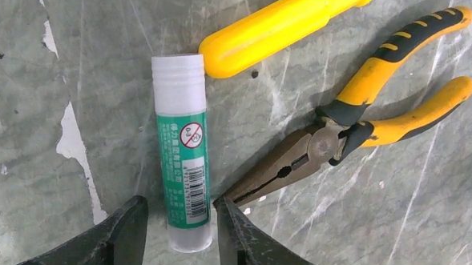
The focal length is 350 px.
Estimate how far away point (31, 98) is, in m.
0.125
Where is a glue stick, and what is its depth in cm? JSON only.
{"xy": [178, 74], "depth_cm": 12.5}
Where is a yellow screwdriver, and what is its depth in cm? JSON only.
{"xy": [232, 49], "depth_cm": 13.1}
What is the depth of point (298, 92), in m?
0.167
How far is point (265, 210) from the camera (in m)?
0.181
